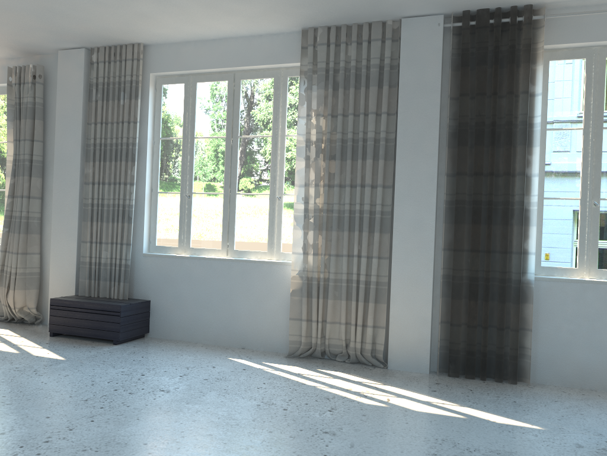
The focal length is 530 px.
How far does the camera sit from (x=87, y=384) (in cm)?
400

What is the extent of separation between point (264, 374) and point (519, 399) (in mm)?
2046

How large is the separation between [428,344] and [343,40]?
2.96m

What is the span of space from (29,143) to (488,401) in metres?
5.59

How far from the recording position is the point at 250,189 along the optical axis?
5542 millimetres

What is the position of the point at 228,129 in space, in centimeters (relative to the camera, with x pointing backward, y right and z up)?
(-563, -80, 112)

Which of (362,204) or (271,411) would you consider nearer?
(271,411)

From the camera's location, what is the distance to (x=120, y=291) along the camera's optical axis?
578cm

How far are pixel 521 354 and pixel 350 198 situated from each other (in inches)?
81.1

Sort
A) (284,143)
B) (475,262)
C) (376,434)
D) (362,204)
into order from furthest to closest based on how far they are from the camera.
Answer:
(284,143) > (362,204) > (475,262) > (376,434)

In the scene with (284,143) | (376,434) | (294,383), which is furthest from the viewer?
(284,143)

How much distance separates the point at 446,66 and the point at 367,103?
78cm

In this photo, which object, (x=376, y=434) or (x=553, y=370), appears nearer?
(x=376, y=434)

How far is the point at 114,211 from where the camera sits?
5.89 m

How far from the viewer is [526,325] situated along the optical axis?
4.55 m

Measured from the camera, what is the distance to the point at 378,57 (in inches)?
194

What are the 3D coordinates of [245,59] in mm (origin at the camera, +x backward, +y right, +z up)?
(-5463, -607, 1816)

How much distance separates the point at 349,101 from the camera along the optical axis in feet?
16.5

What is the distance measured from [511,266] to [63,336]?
4.59 m

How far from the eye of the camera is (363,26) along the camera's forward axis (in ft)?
16.5

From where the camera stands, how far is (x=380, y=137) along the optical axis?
4.90m

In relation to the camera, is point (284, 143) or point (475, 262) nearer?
point (475, 262)

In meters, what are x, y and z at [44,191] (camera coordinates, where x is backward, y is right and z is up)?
(-6.30, -3.11, 0.52)
